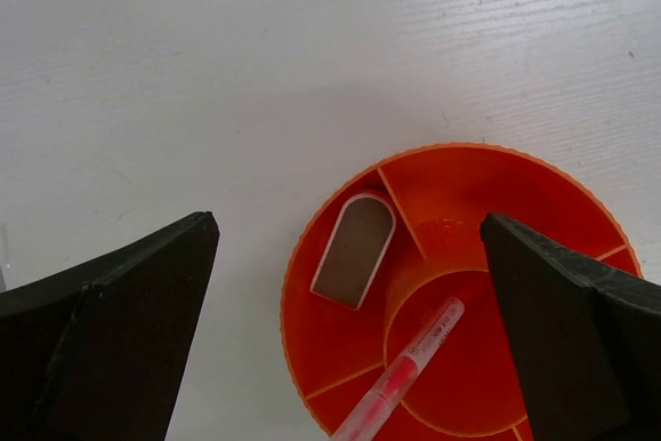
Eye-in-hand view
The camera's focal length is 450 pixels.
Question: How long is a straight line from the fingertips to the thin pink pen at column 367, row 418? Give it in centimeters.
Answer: 6.1

